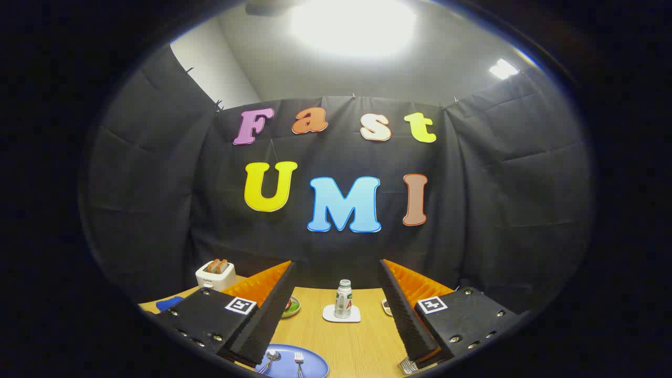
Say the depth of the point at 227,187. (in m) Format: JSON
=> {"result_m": 0.835}
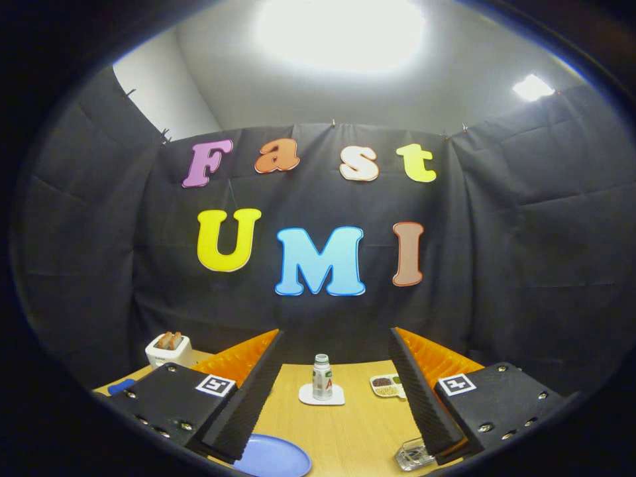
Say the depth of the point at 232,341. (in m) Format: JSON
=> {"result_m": 0.752}
